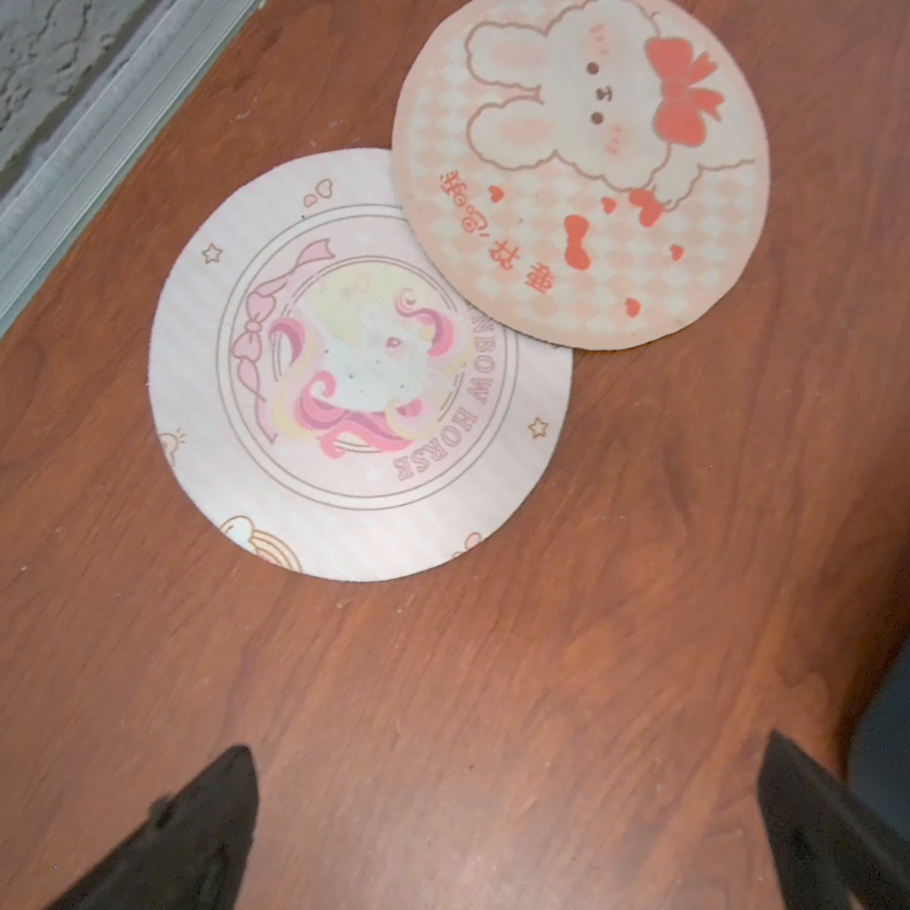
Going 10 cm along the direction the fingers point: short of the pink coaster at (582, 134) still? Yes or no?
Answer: yes
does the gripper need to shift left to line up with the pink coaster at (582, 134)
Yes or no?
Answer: no
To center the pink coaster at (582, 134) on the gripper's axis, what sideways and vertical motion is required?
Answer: right 3.2 cm and up 11.0 cm
